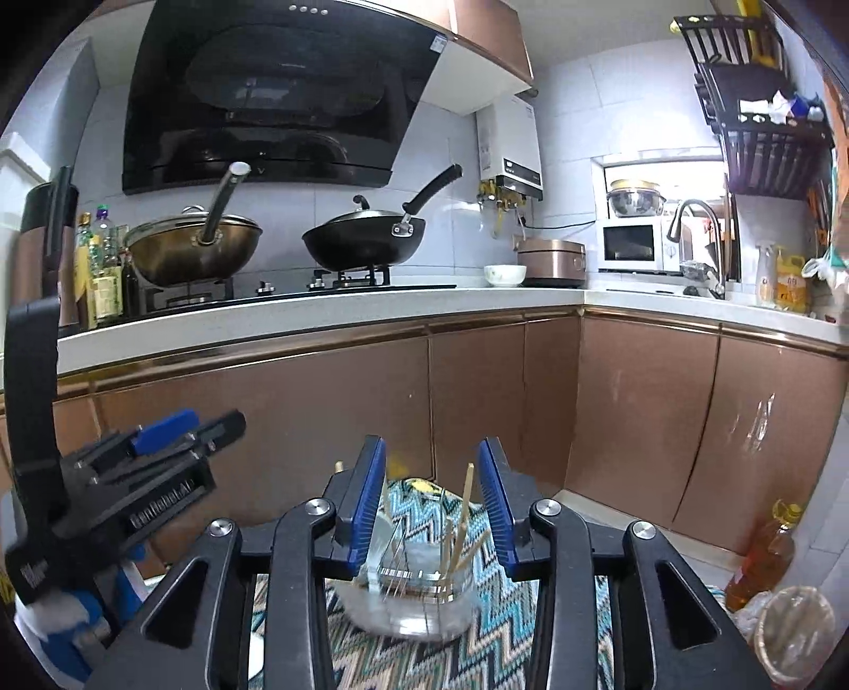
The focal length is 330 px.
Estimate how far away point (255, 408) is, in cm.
40.9
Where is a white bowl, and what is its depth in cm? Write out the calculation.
Pixel: (505, 274)
Endpoints: (484, 276), (525, 276)
Apparent span = 525 − 484 = 41 px
Physical span ≈ 16.5 cm
Depth = focal length × physical span / apparent span = 330 × 16.5 / 41 = 132.8 cm
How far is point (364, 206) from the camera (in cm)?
77.5
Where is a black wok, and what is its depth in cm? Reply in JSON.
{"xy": [366, 238], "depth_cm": 67.8}
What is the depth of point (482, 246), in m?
1.40
